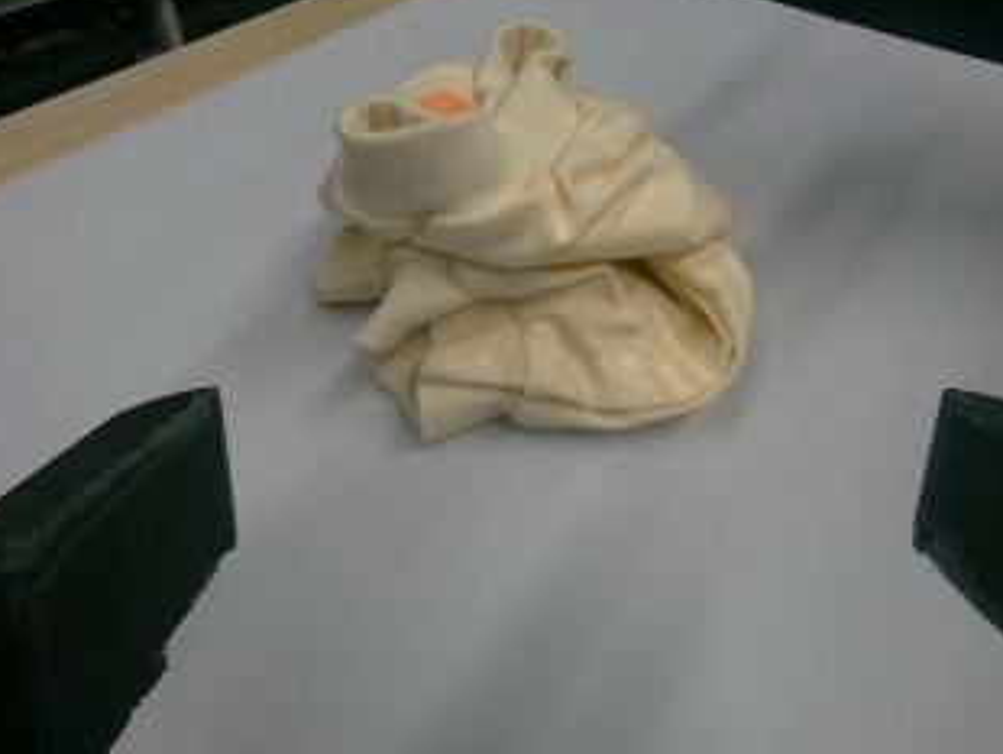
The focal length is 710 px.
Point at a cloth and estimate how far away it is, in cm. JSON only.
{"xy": [532, 241], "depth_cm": 21.6}
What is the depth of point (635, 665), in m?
0.204
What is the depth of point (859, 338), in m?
0.297
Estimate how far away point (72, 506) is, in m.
0.060
